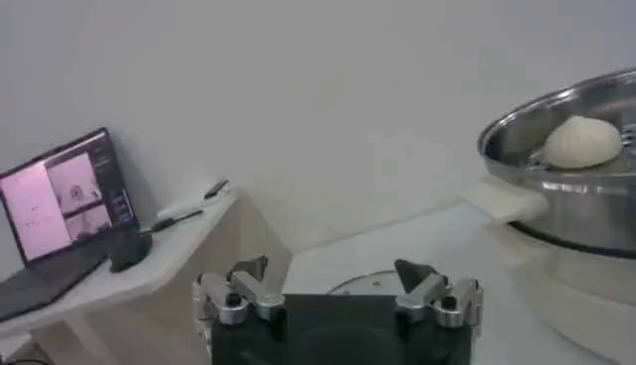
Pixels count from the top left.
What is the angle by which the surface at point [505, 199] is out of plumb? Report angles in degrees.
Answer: Around 84°.
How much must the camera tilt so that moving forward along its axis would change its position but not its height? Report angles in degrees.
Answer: Around 18°.
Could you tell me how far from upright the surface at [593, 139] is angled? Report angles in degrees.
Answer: Around 39°.
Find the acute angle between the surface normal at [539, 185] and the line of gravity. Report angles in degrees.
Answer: Around 88°.
